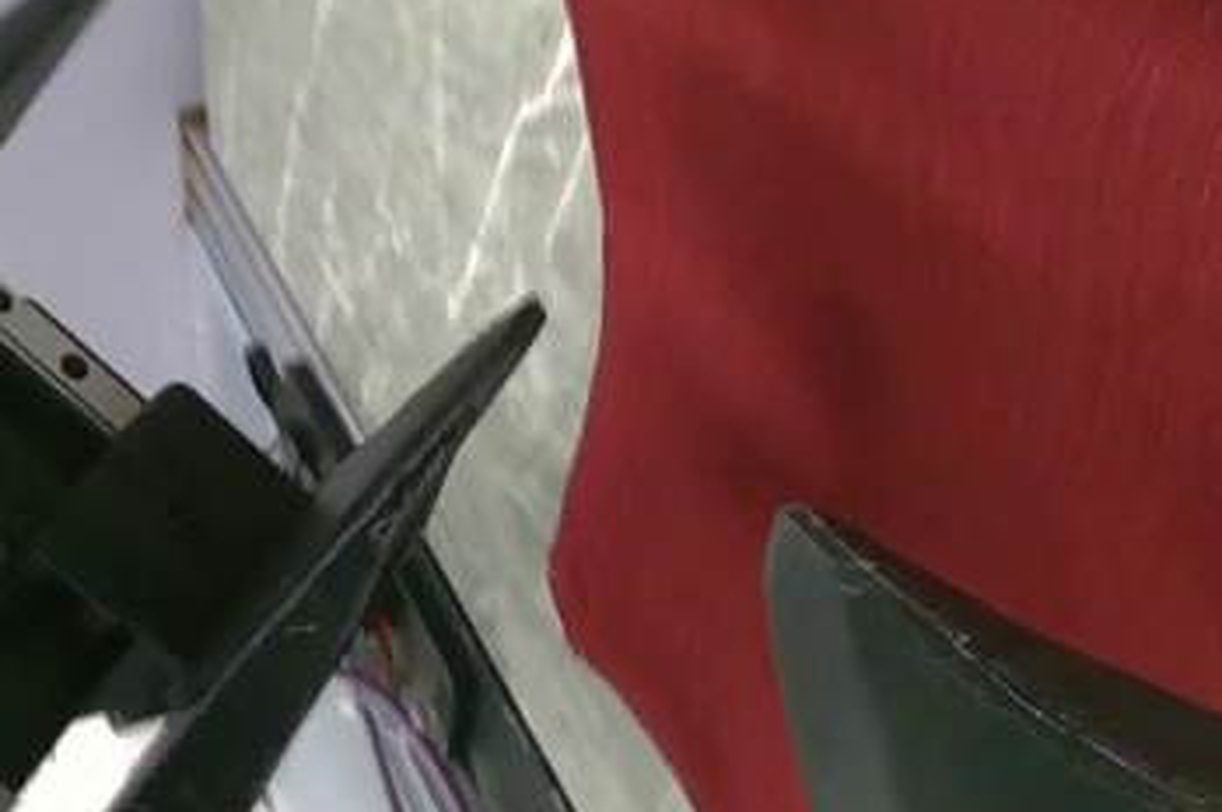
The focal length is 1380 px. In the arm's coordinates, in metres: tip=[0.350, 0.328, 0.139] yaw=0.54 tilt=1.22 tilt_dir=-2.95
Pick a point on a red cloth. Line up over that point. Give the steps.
Red cloth: pixel (1041, 250)
Where the gripper would land: (1169, 342)
Gap right in the image ≈ -0.023 m
Gap up in the image ≈ 0.004 m
Image right, in the arm's axes = (cos(yaw), sin(yaw)) = (cos(0.54), sin(0.54)) = (0.858, 0.514)
Image up, in the arm's axes = (-sin(yaw), cos(yaw)) = (-0.514, 0.858)
Move = gap right × image right + gap up × image up = -0.023 × (0.858, 0.514) + 0.004 × (-0.514, 0.858) = (-0.022, -0.008) m
Goal = tip + move = (0.350, 0.328) + (-0.022, -0.008) = (0.328, 0.320) m
Distance to move = √((-0.022)² + (-0.008)²) = 0.023 m
Lined up already (within 0.02 m)? 0.023 ≥ 0.02, so no
